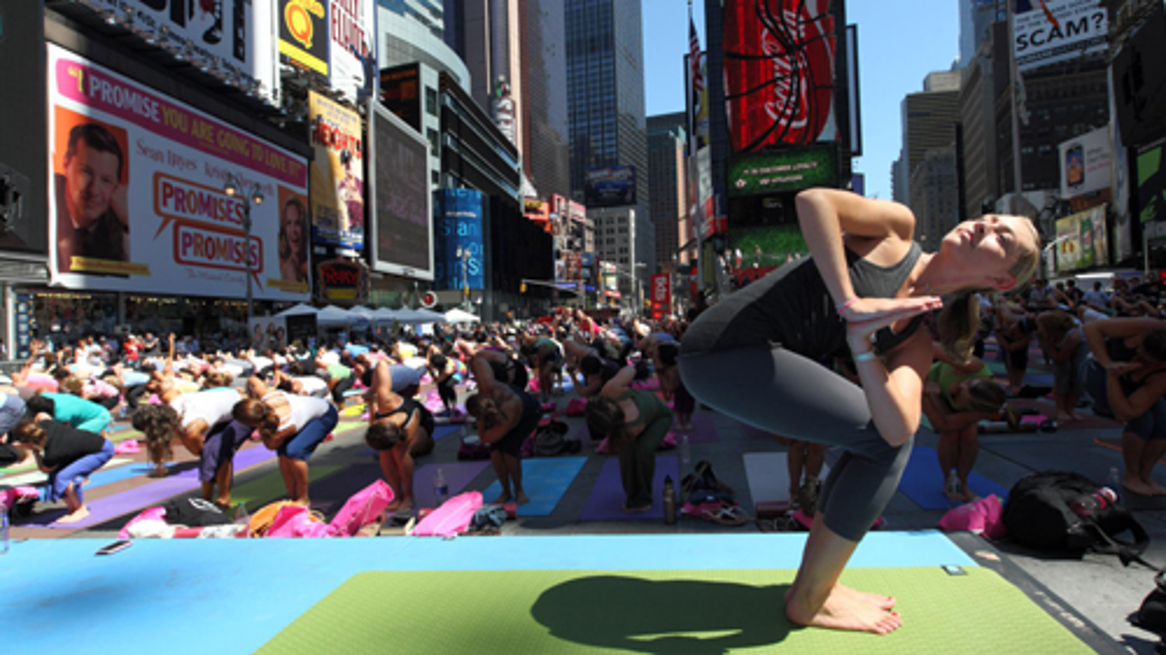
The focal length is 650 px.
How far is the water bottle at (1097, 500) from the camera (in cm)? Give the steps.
Edges: (1073, 511), (1116, 493)
Real span: about 29.3 cm
Span in the image = sqrt((1116 - 1073)^2 + (511 - 493)^2) = 47 px
Depth = focal length * real span / span in the image = 650 * 29.3 / 47 = 405.2 cm
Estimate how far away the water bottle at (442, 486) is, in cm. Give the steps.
Edges: (439, 467), (442, 502)
Real span: about 32.4 cm
Span in the image = sqrt((442 - 439)^2 + (502 - 467)^2) = 35 px
Depth = focal length * real span / span in the image = 650 * 32.4 / 35 = 601.7 cm
